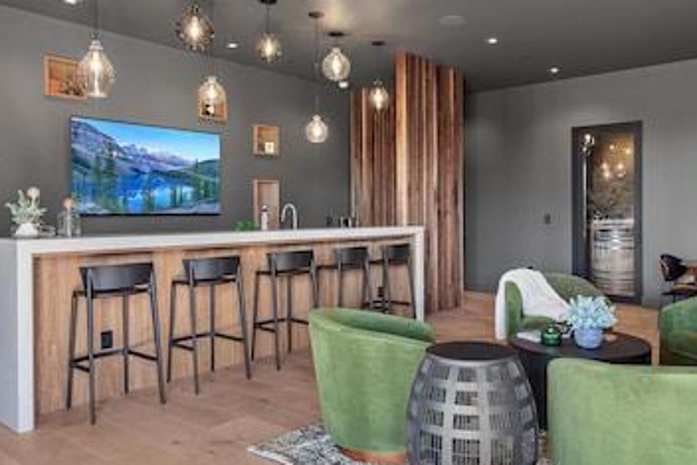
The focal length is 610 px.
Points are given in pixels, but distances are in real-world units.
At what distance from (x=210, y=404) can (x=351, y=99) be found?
6.33 meters

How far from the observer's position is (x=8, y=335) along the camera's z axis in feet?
12.9

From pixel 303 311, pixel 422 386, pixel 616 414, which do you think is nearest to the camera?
pixel 616 414

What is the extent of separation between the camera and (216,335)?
4855mm

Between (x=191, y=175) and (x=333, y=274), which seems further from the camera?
(x=191, y=175)

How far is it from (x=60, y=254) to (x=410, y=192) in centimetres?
415

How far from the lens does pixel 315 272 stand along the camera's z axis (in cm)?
560

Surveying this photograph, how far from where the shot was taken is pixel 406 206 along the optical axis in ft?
23.8

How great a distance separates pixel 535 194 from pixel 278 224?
3.84m

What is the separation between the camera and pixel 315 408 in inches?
159

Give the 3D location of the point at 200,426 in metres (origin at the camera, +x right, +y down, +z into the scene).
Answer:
(-0.88, 1.18, 3.79)

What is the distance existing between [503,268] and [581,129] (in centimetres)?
240

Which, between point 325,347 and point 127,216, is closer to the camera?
point 325,347

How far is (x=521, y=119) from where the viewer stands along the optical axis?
29.8ft

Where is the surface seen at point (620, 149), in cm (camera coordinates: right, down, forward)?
(381, -116, 811)

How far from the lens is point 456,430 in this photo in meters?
2.33

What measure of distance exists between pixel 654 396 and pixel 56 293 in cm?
372

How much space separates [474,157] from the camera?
9.71 m

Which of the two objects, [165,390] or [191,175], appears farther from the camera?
[191,175]

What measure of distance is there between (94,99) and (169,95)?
0.89 meters

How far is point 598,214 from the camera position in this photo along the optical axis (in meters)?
8.36

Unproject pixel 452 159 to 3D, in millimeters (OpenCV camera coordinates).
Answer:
(1424, -986, 8066)

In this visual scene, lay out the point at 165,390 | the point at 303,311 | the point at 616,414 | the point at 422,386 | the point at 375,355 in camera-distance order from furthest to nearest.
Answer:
the point at 303,311
the point at 165,390
the point at 375,355
the point at 422,386
the point at 616,414
